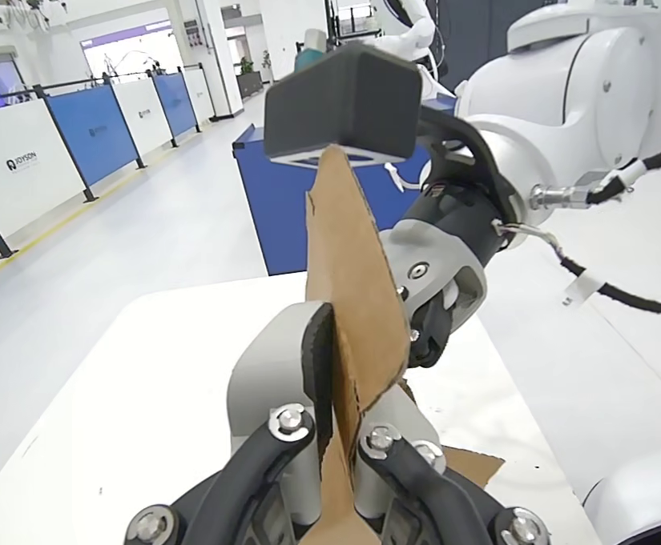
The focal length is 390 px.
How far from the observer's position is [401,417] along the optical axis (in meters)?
0.096

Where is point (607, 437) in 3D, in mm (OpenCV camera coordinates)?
(795, 462, 1000)

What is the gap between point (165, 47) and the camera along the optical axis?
6784 millimetres

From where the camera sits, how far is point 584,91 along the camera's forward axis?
0.215m

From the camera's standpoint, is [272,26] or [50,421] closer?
[50,421]

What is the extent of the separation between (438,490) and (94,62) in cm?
822.8

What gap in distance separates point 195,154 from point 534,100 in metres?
5.941

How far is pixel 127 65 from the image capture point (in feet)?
21.917

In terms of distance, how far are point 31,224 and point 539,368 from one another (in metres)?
4.481

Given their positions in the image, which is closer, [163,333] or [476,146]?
[476,146]

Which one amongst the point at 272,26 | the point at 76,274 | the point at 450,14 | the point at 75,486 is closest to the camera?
the point at 75,486

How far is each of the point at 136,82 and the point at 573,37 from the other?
6.272m

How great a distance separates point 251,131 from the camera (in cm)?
124.7

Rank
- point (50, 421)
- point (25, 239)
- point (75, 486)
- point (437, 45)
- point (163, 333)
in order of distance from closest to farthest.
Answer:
point (75, 486)
point (50, 421)
point (163, 333)
point (437, 45)
point (25, 239)

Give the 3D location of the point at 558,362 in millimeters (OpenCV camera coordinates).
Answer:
(793, 309, 1280)

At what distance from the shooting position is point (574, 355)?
1.294 metres

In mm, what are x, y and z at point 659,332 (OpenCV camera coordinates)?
(1208, 208, 1330)

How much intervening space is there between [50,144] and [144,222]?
149.3cm

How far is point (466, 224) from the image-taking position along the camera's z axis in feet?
0.691

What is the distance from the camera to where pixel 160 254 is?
8.744 feet

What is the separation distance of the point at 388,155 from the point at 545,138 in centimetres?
12.0

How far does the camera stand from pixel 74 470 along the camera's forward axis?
384 millimetres

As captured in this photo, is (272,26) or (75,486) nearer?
(75,486)
